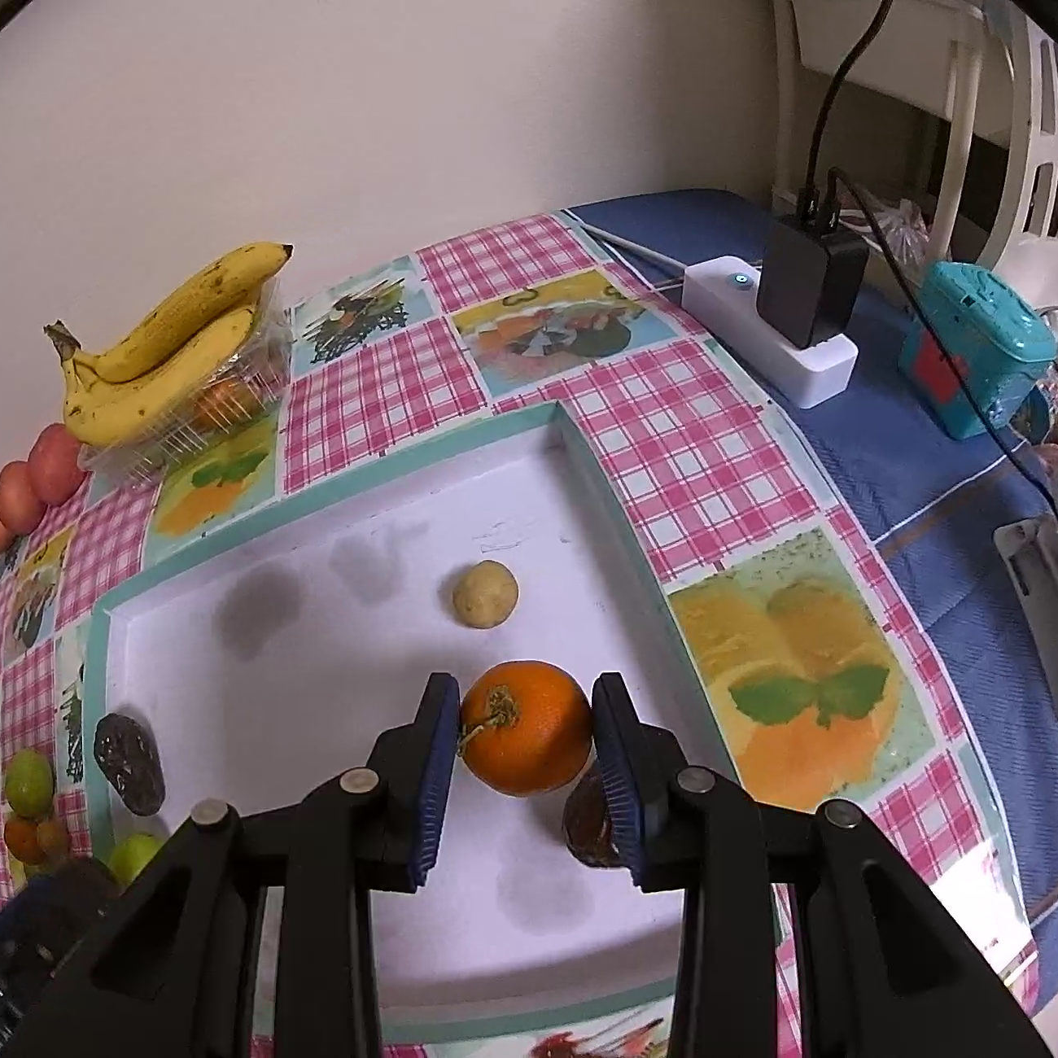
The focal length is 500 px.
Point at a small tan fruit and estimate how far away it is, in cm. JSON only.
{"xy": [483, 596], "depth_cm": 18.4}
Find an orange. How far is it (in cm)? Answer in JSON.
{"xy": [524, 718], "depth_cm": 11.3}
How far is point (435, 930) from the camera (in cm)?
14.7
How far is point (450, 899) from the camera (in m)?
0.153
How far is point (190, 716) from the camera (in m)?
0.203
